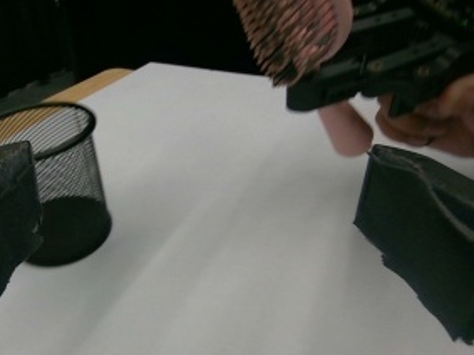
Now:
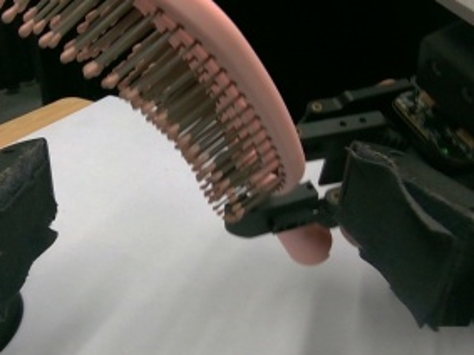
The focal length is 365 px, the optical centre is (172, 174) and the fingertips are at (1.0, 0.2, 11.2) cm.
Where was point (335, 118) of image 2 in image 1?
[371, 16]
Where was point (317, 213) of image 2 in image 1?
[361, 83]
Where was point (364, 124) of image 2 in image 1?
[395, 18]
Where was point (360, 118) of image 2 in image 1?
[392, 14]
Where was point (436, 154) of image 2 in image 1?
[457, 28]
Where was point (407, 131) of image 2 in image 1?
[433, 17]
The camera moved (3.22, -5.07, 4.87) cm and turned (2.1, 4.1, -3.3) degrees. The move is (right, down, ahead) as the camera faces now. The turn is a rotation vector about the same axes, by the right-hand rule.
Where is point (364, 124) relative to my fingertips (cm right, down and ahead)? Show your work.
Same point in image 1: (395, 18)
Lens distortion: small
With the camera's turn undone = (395, 18) rotated by (-2.1, -4.1, 3.3) degrees = (365, 51)
Disparity in y = 51 - 124 = -73 px
Pixels from centre = 51 - 174 = -123 px
Depth = (focal length · move down - pixels from centre · move ahead) / disparity = (365 · (-5.07) - (-123) · 4.87) / (-73) = (-1850.55 - (-599.01)) / (-73) = -1251.54 / (-73) = 17.1 cm
Right of the camera = (x - centre x) · depth / focal length = (364 - 172) · 17.1 / 365 = 9.0 cm
Down from the camera = (y - centre y) · depth / focal length = (124 - 174) · 17.1 / 365 = -2.3 cm
Offset = (right, down, depth) - fingertips = (9.0, -2.3, 17.1) - (1.0, 0.2, 11.2) = (8.0, -2.5, 5.9) cm
If I closed now, would that point be between the fingertips? no
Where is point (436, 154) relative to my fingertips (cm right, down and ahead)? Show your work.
Same point in image 1: (457, 28)
Lens distortion: small
With the camera's turn undone = (457, 28) rotated by (-2.1, -4.1, 3.3) degrees = (421, 65)
Disparity in y = 65 - 154 = -89 px
Pixels from centre = 65 - 174 = -109 px
Depth = (focal length · move down - pixels from centre · move ahead) / disparity = (365 · (-5.07) - (-109) · 4.87) / (-89) = (-1850.55 - (-530.83)) / (-89) = -1319.72 / (-89) = 14.8 cm
Right of the camera = (x - centre x) · depth / focal length = (436 - 172) · 14.8 / 365 = 10.7 cm
Down from the camera = (y - centre y) · depth / focal length = (154 - 174) · 14.8 / 365 = -0.8 cm
Offset = (right, down, depth) - fingertips = (10.7, -0.8, 14.8) - (1.0, 0.2, 11.2) = (9.7, -1.0, 3.6) cm
If I closed now, would that point be between the fingertips? no
